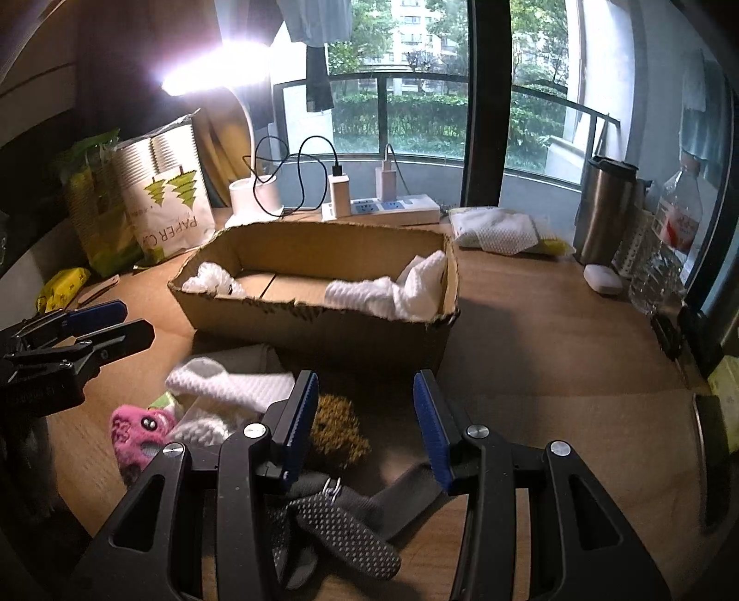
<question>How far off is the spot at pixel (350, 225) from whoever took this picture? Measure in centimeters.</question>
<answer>29.2</answer>
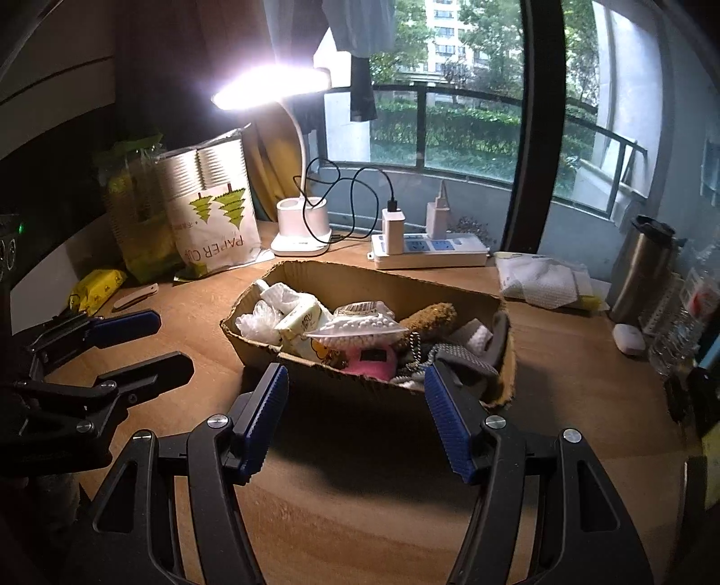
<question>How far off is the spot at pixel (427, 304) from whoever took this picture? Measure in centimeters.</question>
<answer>29.0</answer>
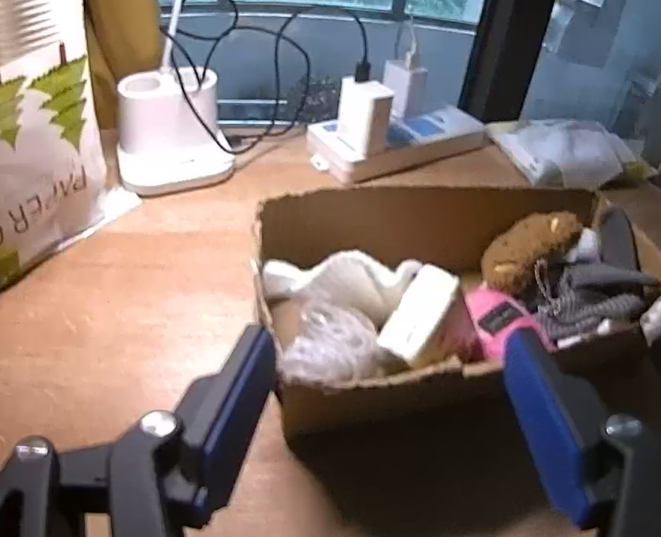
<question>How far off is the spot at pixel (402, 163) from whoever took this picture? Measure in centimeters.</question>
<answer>42.6</answer>
